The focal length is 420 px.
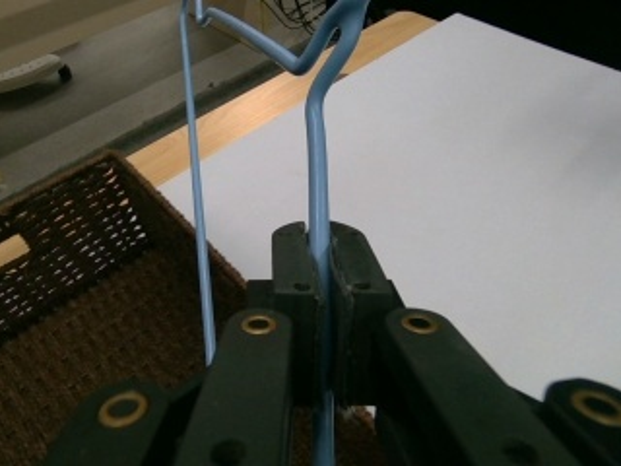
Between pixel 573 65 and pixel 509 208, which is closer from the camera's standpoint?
pixel 509 208

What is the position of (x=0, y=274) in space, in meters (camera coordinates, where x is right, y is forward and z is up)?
(-0.244, 0.310, -0.033)

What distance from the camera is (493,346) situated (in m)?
0.352

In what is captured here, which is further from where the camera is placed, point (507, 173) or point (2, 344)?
point (507, 173)

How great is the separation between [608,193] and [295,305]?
49.2 centimetres

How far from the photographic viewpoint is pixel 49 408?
30.8 centimetres

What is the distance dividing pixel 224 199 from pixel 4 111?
1.605 meters

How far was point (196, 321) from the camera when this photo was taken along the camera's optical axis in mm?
356

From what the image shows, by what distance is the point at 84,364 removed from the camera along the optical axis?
32.9 cm

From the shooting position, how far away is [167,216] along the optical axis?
29.0 cm

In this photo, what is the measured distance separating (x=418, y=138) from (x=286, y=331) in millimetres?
477

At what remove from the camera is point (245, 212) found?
0.437m

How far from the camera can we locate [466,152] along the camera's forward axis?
19.57 inches

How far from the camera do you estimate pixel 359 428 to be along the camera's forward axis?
0.219 meters

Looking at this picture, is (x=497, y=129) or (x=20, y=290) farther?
(x=497, y=129)

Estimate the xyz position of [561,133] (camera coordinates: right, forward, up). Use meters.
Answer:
(0.292, 0.518, 0.117)
